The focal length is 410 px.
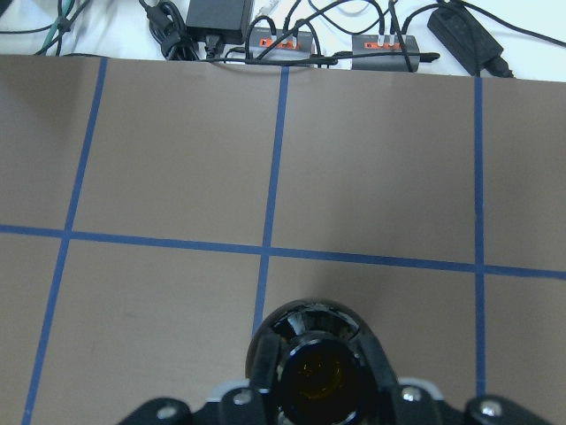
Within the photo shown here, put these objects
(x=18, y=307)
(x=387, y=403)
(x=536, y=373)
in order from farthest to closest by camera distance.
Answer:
(x=18, y=307) → (x=536, y=373) → (x=387, y=403)

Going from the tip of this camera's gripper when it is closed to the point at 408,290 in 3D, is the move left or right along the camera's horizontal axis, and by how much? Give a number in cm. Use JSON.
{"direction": "right", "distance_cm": 12.3}

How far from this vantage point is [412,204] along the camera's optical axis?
1.566 ft

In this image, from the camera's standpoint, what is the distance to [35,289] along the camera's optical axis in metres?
0.48

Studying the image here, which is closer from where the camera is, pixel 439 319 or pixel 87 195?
pixel 439 319

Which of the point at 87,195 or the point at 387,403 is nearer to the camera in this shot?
the point at 387,403

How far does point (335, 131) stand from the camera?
0.50 metres

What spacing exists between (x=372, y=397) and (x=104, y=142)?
482mm

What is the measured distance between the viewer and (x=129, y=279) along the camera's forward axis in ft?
1.55

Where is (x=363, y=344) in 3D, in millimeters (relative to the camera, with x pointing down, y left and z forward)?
(48, -28, 149)

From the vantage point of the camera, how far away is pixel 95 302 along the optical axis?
1.540ft

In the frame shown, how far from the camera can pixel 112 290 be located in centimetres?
47.1

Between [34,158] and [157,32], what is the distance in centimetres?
25.1

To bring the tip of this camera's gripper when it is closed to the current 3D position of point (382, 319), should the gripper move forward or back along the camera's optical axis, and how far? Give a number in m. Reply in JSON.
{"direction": "forward", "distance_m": 0.290}

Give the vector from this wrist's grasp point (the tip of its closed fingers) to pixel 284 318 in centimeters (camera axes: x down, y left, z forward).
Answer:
(-1.2, 1.3, 1.9)

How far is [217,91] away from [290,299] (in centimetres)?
27.5

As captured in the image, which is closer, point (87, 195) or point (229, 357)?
point (229, 357)

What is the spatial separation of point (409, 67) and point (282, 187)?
0.820ft

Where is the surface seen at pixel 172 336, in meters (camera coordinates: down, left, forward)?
(0.139, 0.127, 0.457)

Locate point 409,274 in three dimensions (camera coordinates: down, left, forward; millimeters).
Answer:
(70, -138, 460)

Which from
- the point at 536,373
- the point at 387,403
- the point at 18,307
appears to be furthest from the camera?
the point at 18,307

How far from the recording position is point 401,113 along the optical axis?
503 mm

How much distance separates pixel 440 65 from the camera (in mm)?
590

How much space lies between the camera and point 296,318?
0.18 metres

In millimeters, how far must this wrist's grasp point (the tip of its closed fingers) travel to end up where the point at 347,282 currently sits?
306

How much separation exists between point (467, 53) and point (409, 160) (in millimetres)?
211

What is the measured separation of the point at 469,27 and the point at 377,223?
13.04 inches
